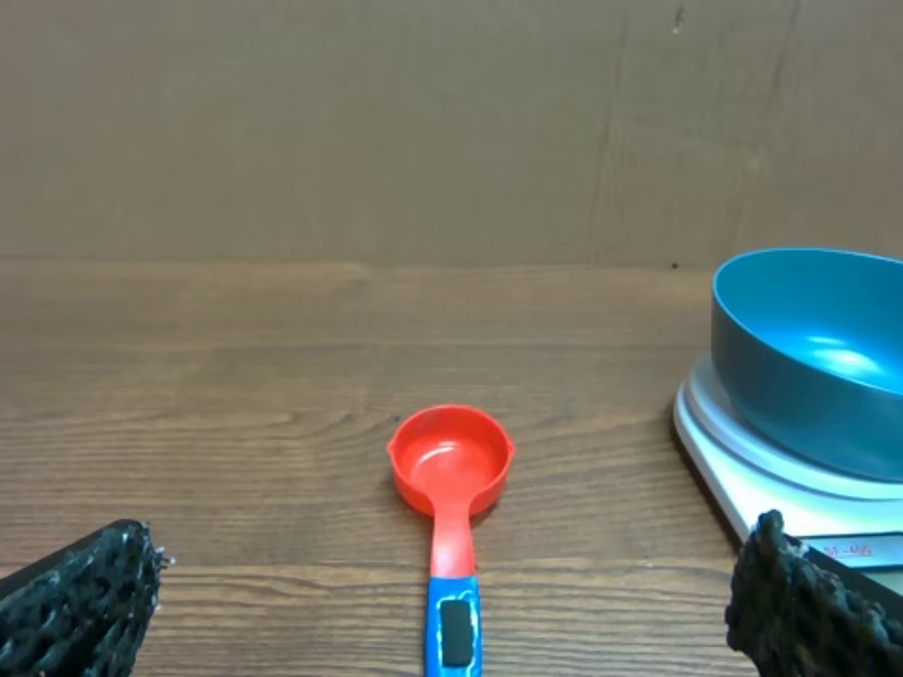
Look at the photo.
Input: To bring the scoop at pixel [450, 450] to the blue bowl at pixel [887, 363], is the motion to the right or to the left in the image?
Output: Right
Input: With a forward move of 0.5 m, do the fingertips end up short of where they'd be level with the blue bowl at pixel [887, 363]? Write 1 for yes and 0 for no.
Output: 0
